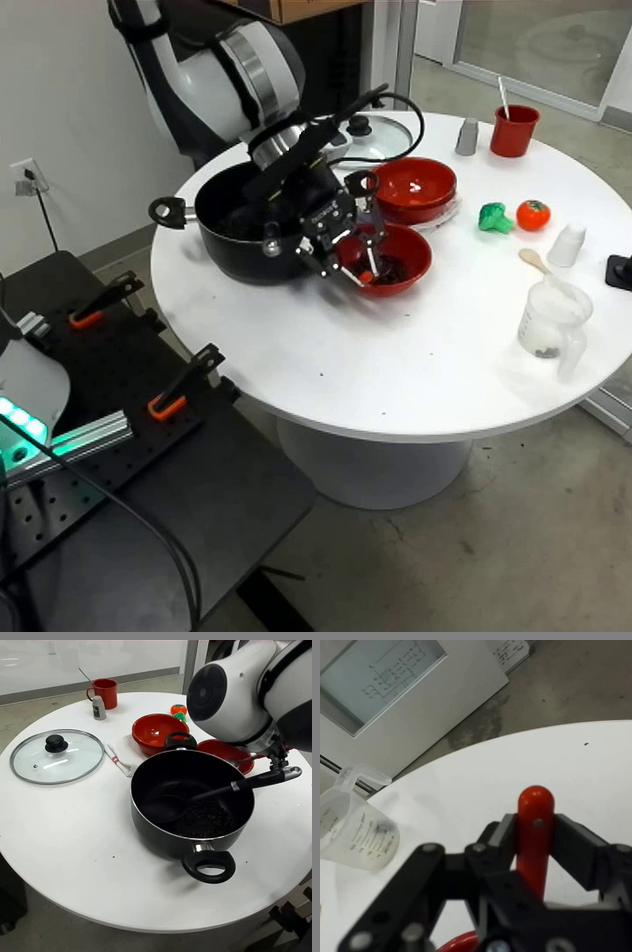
(1) How far is the measuring jug at (365, 835) from me, looking through this camera? Roughly is fine.
Solution: Close to 344 millimetres.
(2) Quick one: depth of the surface at (507, 765)? Roughly is fine.
Solution: Roughly 351 millimetres from the viewpoint.
(3) Is the surface at (589, 825) more remote from the camera than the surface at (497, 937)?
Solution: Yes
(4) How far away does the surface at (597, 849) sit from the point where this was shot? Roughly is fine.
Solution: It's roughly 123 millimetres from the lens.
